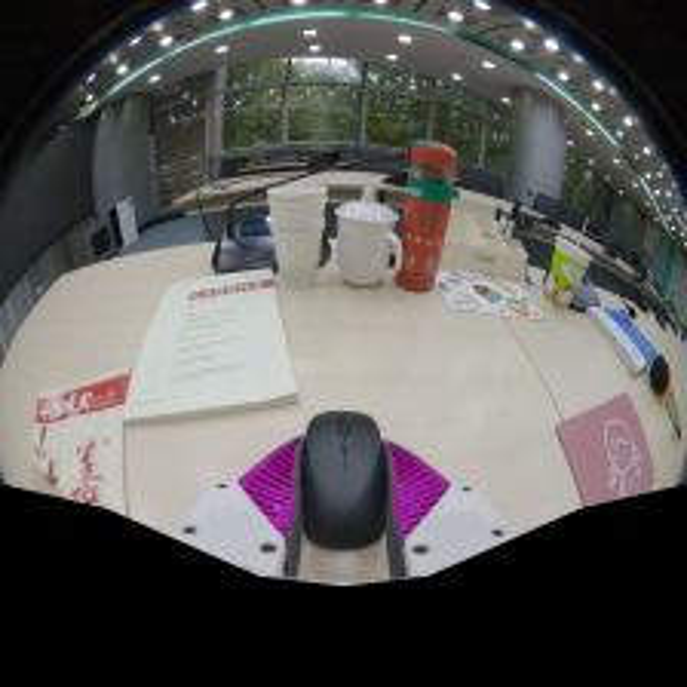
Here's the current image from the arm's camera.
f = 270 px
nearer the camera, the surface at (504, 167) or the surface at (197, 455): surface at (197, 455)
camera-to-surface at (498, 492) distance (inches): 7
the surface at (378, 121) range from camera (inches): 141
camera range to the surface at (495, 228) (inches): 19
